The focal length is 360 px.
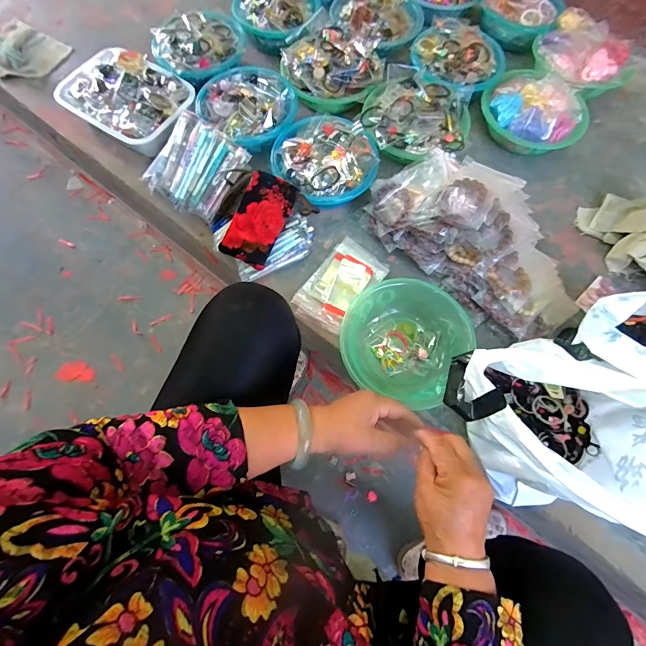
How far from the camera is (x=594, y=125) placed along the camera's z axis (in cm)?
92.2

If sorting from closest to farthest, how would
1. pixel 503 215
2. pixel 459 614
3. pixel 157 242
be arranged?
1. pixel 459 614
2. pixel 503 215
3. pixel 157 242

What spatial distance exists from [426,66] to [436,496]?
955 mm

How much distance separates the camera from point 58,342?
91.9cm

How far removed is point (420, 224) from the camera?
71.5 centimetres

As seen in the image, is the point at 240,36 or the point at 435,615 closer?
the point at 435,615

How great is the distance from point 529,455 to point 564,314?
358mm

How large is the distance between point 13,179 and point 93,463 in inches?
49.42

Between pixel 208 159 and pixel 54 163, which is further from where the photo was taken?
pixel 54 163

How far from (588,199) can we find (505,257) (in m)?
0.377

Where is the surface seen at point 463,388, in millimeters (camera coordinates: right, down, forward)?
(238, 112, 614)

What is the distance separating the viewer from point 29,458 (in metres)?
0.265

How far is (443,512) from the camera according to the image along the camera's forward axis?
0.335 metres

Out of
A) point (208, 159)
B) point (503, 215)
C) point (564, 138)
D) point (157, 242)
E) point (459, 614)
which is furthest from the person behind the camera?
point (157, 242)

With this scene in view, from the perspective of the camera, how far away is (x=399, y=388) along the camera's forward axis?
0.678 meters

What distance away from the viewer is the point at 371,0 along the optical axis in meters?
0.939

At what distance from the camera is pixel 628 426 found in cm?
53.2

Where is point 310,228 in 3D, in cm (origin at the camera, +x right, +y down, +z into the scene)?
(-2.7, -20.3, 77.9)

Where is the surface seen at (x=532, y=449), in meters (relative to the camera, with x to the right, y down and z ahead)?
(0.285, 0.173, 0.492)

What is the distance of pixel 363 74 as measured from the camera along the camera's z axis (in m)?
0.843

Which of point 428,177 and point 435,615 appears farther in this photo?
point 428,177

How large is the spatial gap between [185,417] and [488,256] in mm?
576

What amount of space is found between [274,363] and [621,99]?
115.6cm
